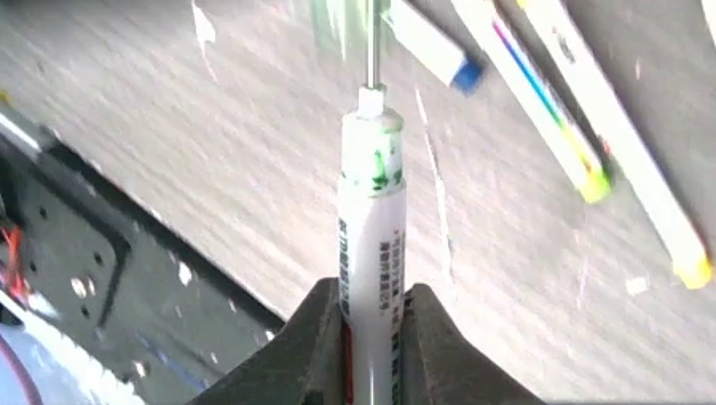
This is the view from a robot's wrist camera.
Operator: How much distance separates the camera from the white pen at (369, 228), in centimetres? Just the number.
Robot: 12.7
Operator: Guess how far pixel (493, 271) is from the lens. Answer in centimetres. Just the number.
Robot: 25.1
Operator: How much farther from the camera is pixel (31, 107) than pixel (499, 23), in centimetres? Just the number.
Robot: 14.0
Operator: How far is pixel (361, 139) from where the picture was taken, in centimetres? Just the number.
Robot: 12.0
Operator: Estimate the distance between the camera and pixel (64, 23). Answer in centimetres. Just the number.
Robot: 31.8
Operator: Depth order question: does pixel (93, 169) come after pixel (479, 149) going away from the camera?
Robot: yes
